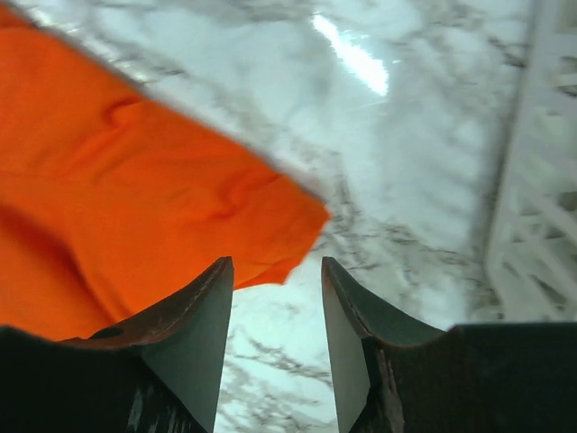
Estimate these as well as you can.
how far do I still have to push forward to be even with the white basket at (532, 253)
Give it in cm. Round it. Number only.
2
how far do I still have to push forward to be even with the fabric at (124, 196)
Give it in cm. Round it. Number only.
7
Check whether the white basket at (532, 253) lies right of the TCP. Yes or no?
yes
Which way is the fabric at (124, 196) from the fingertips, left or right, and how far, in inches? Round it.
4 left
